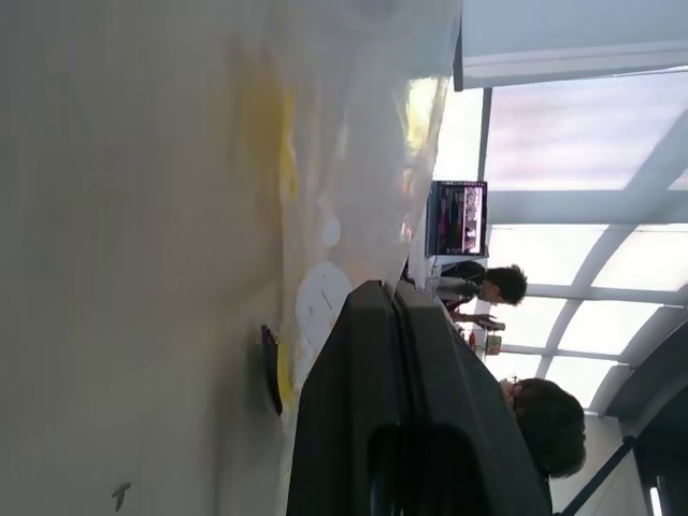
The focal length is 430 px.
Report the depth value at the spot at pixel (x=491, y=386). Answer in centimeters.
It's about 6.4 cm away.
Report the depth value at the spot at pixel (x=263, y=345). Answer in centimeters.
It's about 22.3 cm away.
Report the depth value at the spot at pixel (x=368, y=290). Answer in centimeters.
It's about 8.8 cm away.
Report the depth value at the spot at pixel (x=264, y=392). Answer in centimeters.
It's about 22.5 cm away.
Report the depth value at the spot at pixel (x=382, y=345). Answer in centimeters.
It's about 6.9 cm away.
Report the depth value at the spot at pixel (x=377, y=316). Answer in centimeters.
It's about 7.6 cm away.
